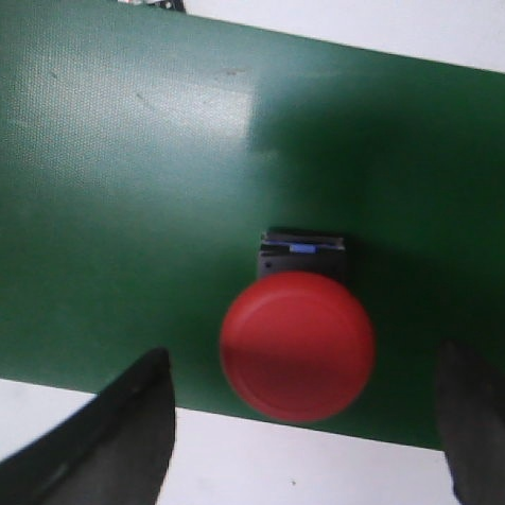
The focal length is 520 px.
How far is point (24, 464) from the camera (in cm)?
7.1
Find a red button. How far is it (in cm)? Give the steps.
Position in the image: (296, 342)
Edge pixels: (221, 346), (373, 346)
Apparent span = 373 - 221 = 152 px
Real span: about 4.0 cm
Distance from the camera = focal length * real span / apparent span = 520 * 4.0 / 152 = 13.7 cm
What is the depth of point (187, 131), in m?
0.19
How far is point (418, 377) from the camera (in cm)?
20.7
